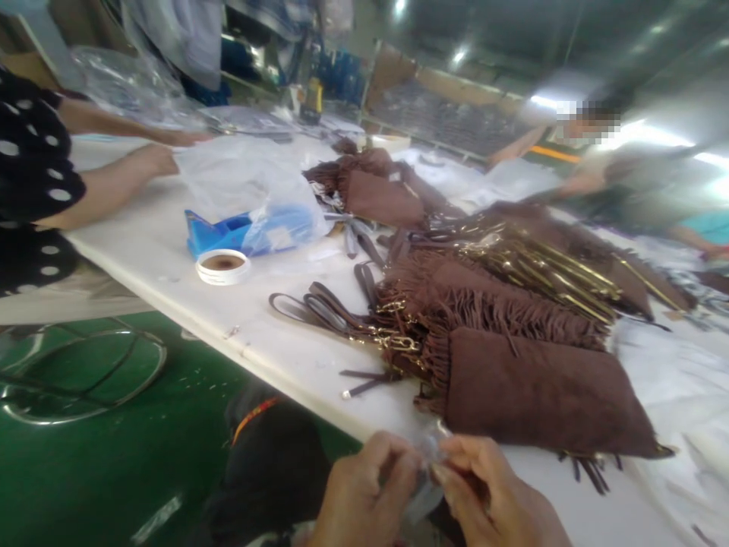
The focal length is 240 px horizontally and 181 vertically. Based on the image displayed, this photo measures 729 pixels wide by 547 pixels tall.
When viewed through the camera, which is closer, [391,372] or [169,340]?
[391,372]

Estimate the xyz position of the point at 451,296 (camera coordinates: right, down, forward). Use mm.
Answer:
(137, 47, 370)

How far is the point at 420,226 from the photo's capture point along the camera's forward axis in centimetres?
68.7

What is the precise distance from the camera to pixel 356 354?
0.351m

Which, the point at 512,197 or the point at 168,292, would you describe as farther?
the point at 512,197

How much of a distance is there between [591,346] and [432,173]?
2.893 feet

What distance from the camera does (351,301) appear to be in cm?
44.4

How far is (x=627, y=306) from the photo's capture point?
0.680 metres

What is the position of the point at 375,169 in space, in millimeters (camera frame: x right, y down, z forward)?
(32, -377, 657)

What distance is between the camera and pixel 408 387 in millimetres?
330

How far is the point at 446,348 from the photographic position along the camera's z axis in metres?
0.304

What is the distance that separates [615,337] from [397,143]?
126.0 cm

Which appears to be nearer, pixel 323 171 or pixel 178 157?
pixel 178 157

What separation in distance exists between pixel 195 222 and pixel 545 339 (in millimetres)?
578

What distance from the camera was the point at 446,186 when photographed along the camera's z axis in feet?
3.134

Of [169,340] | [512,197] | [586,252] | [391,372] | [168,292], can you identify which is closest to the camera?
[391,372]

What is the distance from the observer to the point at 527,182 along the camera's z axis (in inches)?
47.93

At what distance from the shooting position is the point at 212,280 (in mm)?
383

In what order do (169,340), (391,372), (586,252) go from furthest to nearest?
1. (169,340)
2. (586,252)
3. (391,372)

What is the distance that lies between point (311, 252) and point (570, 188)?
1.557 m

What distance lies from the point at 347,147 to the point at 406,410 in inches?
55.30

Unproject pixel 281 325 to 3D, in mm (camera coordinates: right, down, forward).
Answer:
(-126, 105, 362)

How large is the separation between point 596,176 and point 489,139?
1.034m
